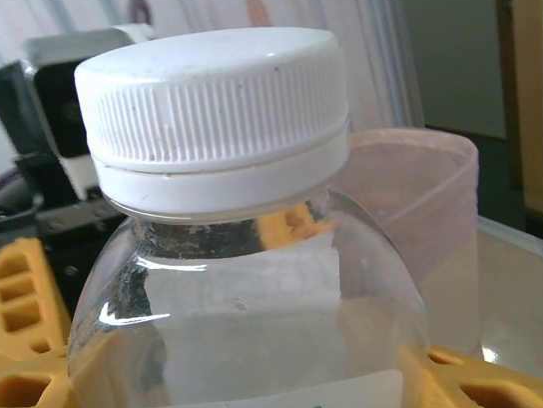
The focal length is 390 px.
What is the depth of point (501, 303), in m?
0.616
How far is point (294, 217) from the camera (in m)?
0.066
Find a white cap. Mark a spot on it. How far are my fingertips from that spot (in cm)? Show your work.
Where the fingertips would meet: pixel (263, 356), depth ≈ 9.4 cm
White cap: pixel (221, 121), depth ≈ 5.6 cm
Ahead = object depth - fingertip depth = 5.6 - 9.4 = -3.8 cm
Right of the fingertips ≈ -0.6 cm
Down from the fingertips ≈ -4.7 cm
Total distance = sqrt(ahead^2 + right^2 + down^2) = sqrt((-3.8)^2 + (-0.6)^2 + (-4.7)^2) = 6.1 cm
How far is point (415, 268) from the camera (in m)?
0.419
